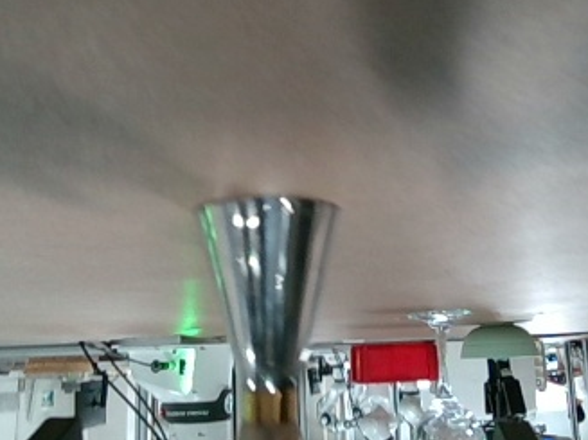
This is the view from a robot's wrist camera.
1. Range to the spot at (254,216)? Reply in plain English.
Measured from the camera, the spot at (254,216) is 18.0 centimetres away.
2. Is the camera more than 30 centimetres away from the spot at (225,239)?
no
3. For the spot at (317,87) and the spot at (54,237), which is farther from the camera? Reply in plain English.
Checking the spot at (317,87) against the spot at (54,237), the farther from the camera turns out to be the spot at (54,237).
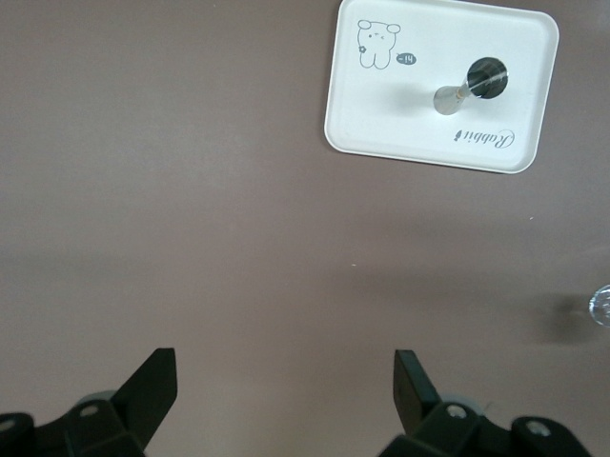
4. Range to the spot at (483,263)? Reply in plain English.
Measured from the camera, the spot at (483,263) is 55.9 centimetres away.
5. Is the camera more than 100 centimetres away from the spot at (52,371)?
no
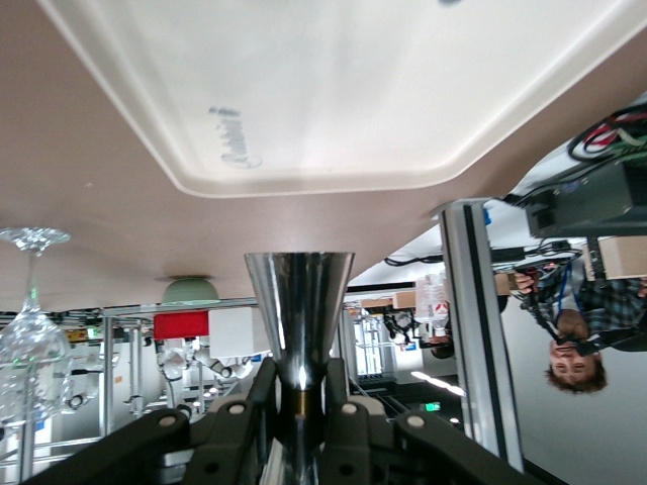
6. Range to the spot at (274,106)? Reply in plain English.
Measured from the camera, the spot at (274,106) is 21.6 centimetres away.
7. Is the camera more than 10 centimetres away from the spot at (527,20)?
yes
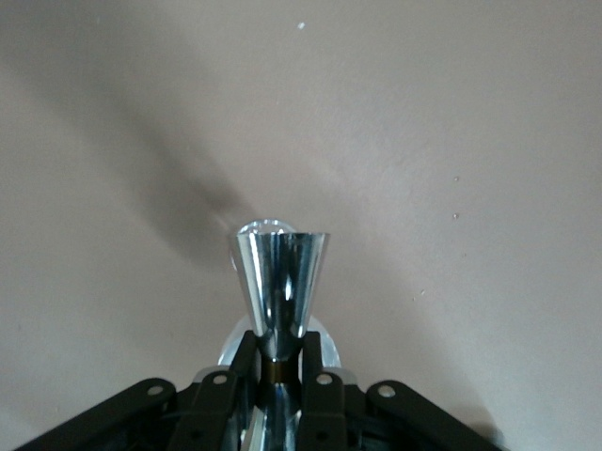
8. Range to the spot at (470,145)? Reply in plain English.
Measured from the camera, the spot at (470,145) is 32.5 centimetres away.
9. Is the camera more than 26 centimetres away from the spot at (471,381)?
yes
